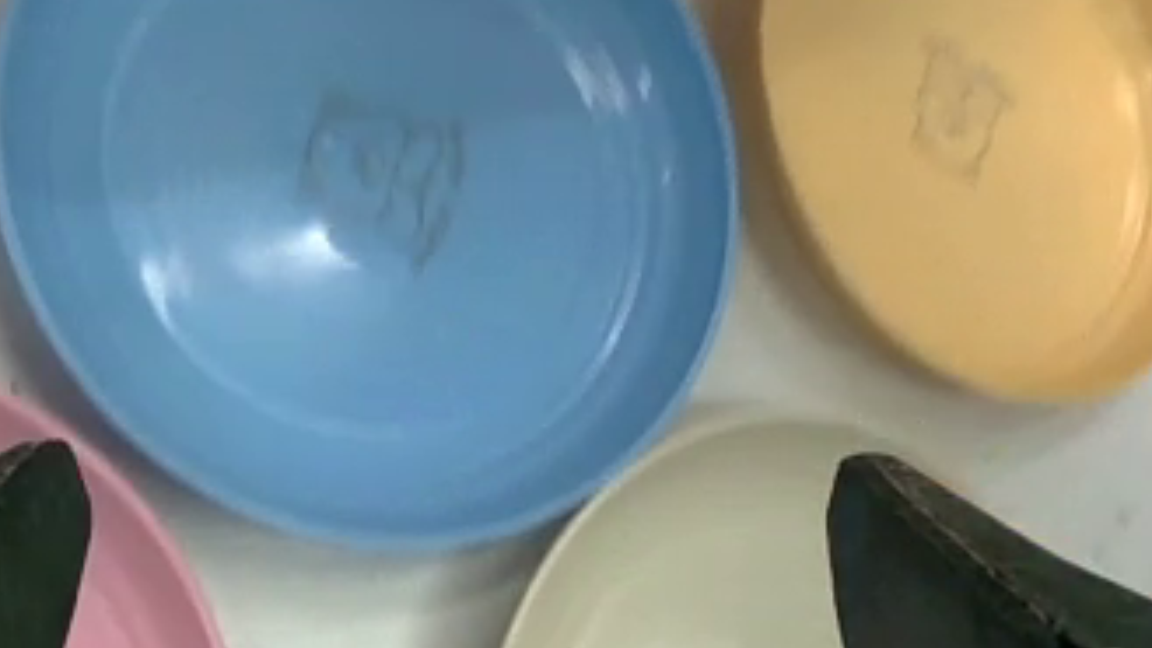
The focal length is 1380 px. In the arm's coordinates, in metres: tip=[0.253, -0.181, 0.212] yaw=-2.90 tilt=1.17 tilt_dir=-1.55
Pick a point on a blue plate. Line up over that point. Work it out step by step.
Blue plate: at (365, 145)
Spot straight below the gripper: (97, 566)
Error right in the picture ≈ 0.061 m
Error up in the picture ≈ 0.113 m
Picture right, in the arm's axes = (cos(yaw), sin(yaw)) = (cos(-2.90), sin(-2.90)) = (-0.971, -0.239)
Picture up, in the arm's axes = (-sin(yaw), cos(yaw)) = (0.239, -0.971)
Move = error right × picture right + error up × picture up = 0.061 × (-0.971, -0.239) + 0.113 × (0.239, -0.971) = (-0.032, -0.124) m
Goal = tip + move = (0.253, -0.181) + (-0.032, -0.124) = (0.221, -0.305) m
Length of the move = √((-0.032)² + (-0.124)²) = 0.128 m
Lined up to begin with (within 0.02 m)? 0.128 ≥ 0.02, so no
